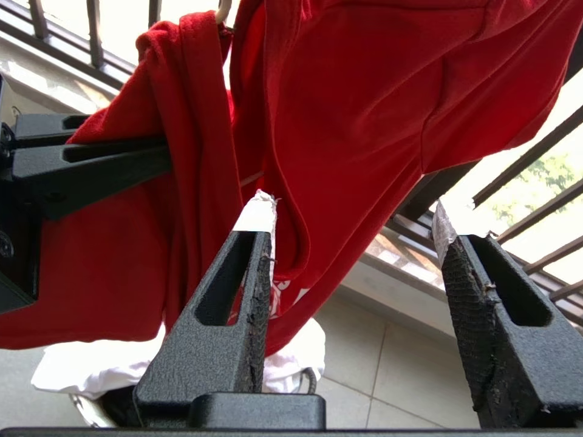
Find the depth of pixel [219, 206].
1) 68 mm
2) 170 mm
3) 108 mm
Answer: 2
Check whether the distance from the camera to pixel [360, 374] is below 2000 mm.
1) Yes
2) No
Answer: 1
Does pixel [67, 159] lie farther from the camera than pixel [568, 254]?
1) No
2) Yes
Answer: 1
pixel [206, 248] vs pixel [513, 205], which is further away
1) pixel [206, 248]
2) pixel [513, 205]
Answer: 2
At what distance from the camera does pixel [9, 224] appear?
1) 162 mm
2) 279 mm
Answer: 1
